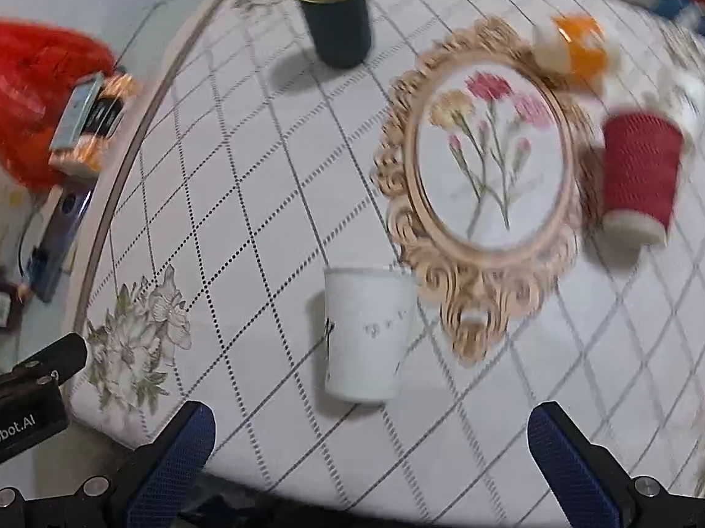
If the camera pans left, will the red ribbed paper cup located at (644,143) drift toward the middle of the frame?
no
Suppose you trimmed away the right half of the picture. Would most of the red ribbed paper cup located at (644,143) remain?
no
